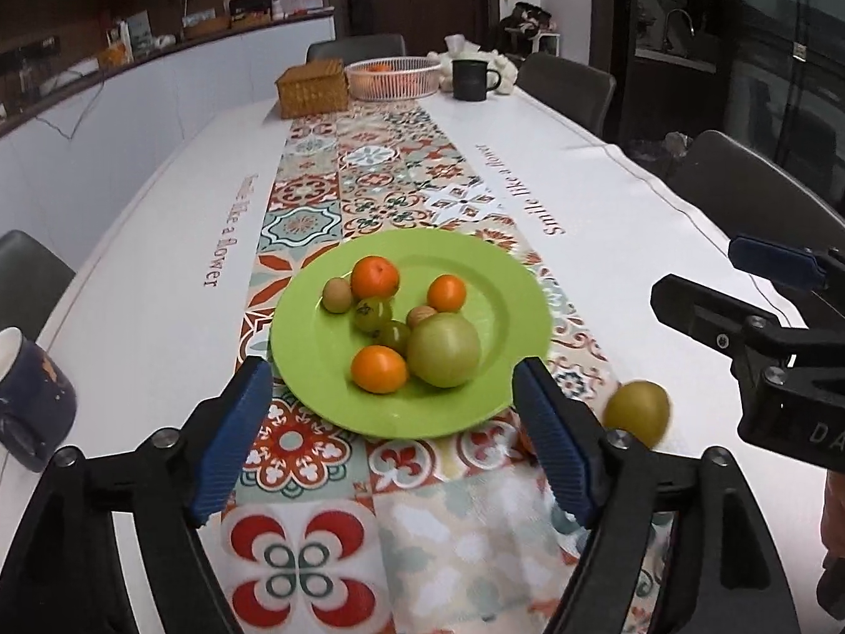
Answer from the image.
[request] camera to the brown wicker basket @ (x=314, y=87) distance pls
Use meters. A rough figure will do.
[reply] 0.80 m.
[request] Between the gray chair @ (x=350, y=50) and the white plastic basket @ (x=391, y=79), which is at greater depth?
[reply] The gray chair.
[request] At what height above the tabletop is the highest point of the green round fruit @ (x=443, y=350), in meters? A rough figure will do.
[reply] 0.05 m.
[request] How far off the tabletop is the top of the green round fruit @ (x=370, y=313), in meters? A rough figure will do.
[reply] 0.03 m.
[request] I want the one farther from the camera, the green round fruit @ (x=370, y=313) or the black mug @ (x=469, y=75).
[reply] The black mug.
